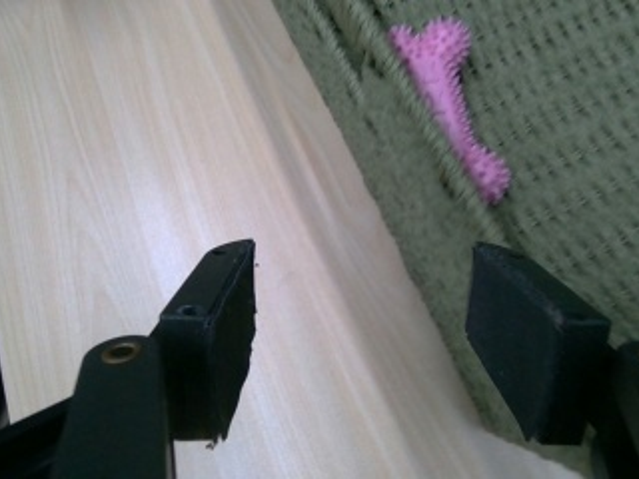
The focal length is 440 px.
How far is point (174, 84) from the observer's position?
29.9cm

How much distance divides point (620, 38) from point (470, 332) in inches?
10.33

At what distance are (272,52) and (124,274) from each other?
17.5 cm

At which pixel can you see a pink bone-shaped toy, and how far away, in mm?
(454, 104), 234 mm

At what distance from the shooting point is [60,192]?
0.29 meters

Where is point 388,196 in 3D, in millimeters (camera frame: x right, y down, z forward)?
(35, -22, 219)

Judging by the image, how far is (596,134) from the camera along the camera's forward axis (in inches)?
9.75

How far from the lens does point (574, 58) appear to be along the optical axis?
264mm

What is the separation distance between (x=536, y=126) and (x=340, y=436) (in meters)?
0.21

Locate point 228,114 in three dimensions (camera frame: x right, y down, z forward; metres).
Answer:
(-0.060, -0.082, 0.286)

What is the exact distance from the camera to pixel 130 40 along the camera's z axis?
1.039 ft

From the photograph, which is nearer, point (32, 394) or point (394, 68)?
point (394, 68)

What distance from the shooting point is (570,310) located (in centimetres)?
7.0

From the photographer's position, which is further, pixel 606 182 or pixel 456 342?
pixel 606 182

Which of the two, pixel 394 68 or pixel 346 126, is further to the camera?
pixel 346 126

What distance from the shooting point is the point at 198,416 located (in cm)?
7.3

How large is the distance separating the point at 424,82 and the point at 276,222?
0.12 meters

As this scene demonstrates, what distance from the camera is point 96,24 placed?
1.069 ft
